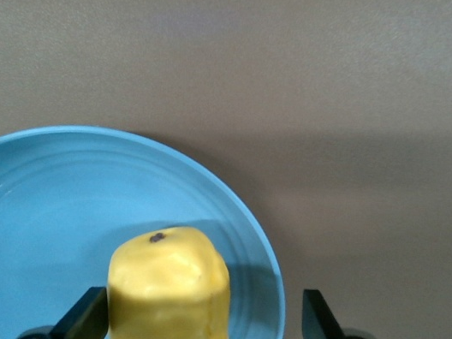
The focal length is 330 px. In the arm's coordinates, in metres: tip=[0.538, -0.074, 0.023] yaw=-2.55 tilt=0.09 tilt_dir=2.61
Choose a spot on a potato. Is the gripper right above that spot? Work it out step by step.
Potato: pixel (170, 311)
Spot straight below the gripper: (208, 296)
Error right in the picture ≈ -0.015 m
Error up in the picture ≈ 0.006 m, after correcting for the viewing angle (in raw pixels, the point is below the landing spot)
Picture right, in the arm's axes = (cos(yaw), sin(yaw)) = (cos(-2.55), sin(-2.55)) = (-0.830, -0.558)
Picture up, in the arm's axes = (-sin(yaw), cos(yaw)) = (0.558, -0.830)
Move = error right × picture right + error up × picture up = -0.015 × (-0.830, -0.558) + 0.006 × (0.558, -0.830) = (0.016, 0.003) m
Goal = tip + move = (0.538, -0.074) + (0.016, 0.003) = (0.554, -0.071) m
Length of the move = √(0.016² + 0.003²) = 0.016 m
Lined up (within 0.02 m)? 0.016 < 0.02, so yes
